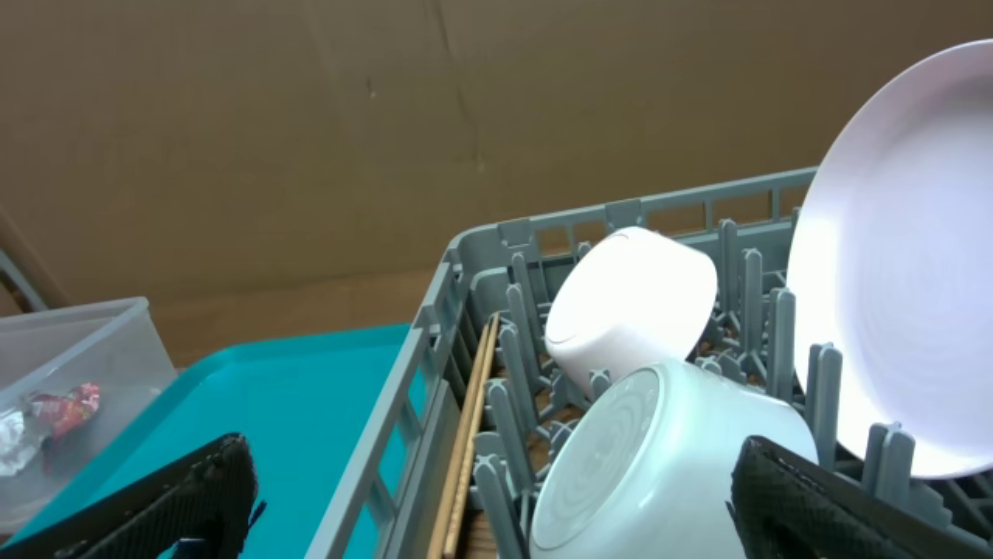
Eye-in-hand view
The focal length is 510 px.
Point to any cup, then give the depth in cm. [667, 457], 16.8 cm
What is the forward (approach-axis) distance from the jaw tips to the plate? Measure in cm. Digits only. 16.2
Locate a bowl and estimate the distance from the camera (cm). [630, 311], 28.2 cm
